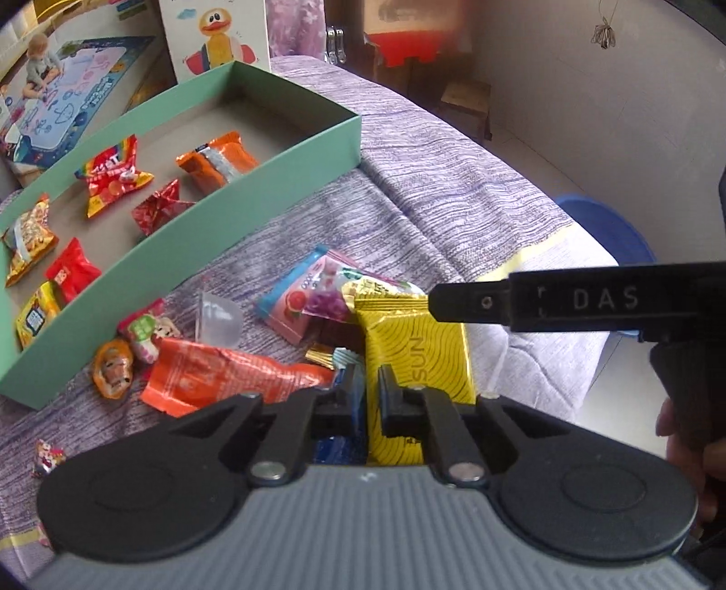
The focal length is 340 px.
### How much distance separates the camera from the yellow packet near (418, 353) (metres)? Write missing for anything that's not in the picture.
0.176

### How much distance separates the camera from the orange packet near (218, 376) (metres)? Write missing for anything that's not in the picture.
0.163

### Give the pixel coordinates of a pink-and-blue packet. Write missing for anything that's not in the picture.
(295, 300)

